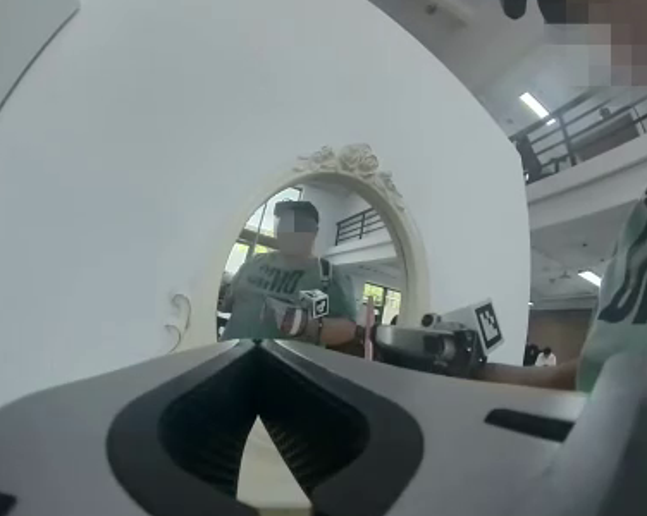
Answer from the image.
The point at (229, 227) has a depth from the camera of 479 mm.
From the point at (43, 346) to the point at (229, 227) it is 472 mm.
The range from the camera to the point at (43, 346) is 335 mm.
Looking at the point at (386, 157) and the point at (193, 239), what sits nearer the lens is the point at (193, 239).
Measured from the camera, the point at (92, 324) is 380 mm away.
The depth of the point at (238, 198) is 501 mm.
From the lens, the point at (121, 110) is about 411 mm away.
